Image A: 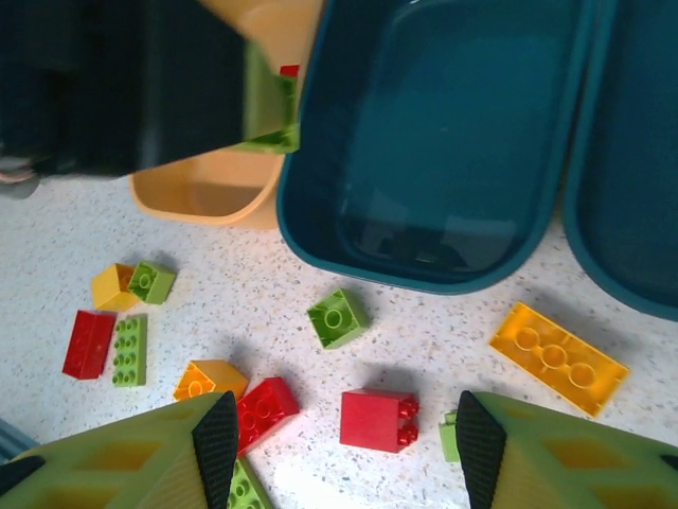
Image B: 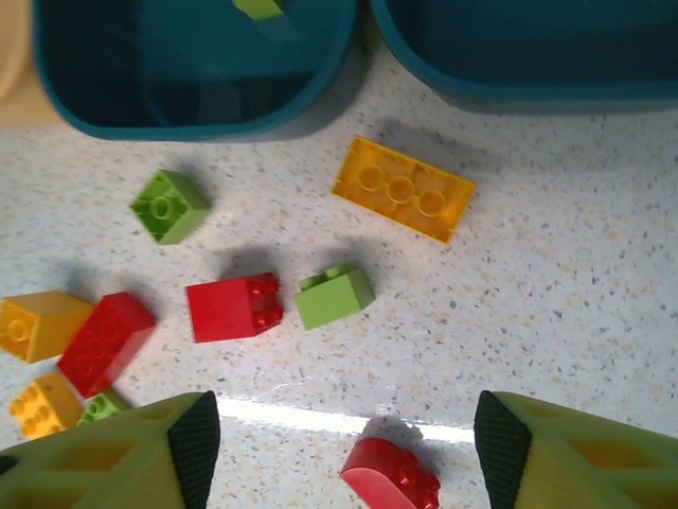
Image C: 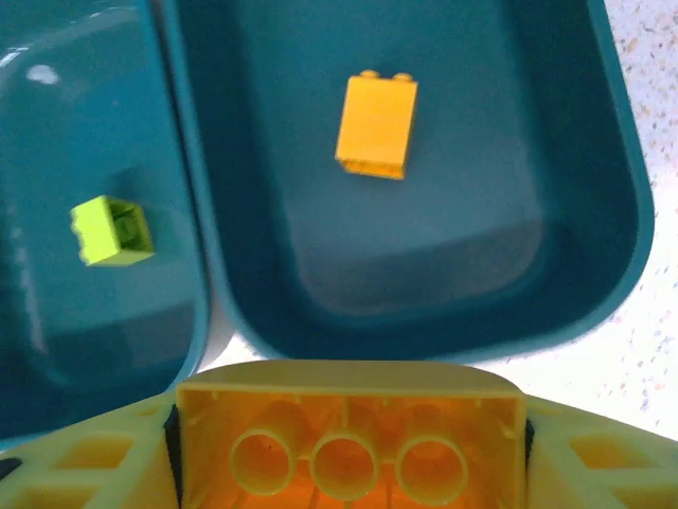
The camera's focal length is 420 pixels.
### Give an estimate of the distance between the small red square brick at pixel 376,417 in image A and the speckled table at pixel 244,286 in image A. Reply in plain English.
Close to 6.5 in.

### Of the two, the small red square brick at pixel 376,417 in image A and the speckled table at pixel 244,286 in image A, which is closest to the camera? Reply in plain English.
The small red square brick is nearer the lens.

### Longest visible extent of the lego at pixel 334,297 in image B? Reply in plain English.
It's about 1.6 in long.

